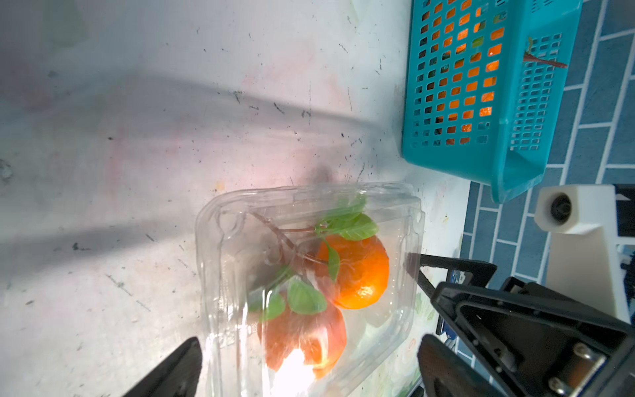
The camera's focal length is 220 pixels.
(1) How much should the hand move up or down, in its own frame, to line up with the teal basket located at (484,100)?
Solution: Move the gripper 8.2 cm up.
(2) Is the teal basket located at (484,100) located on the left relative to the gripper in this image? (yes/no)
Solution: no
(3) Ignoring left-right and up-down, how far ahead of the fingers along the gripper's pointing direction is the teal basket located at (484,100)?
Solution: The teal basket located at (484,100): 14.5 cm.
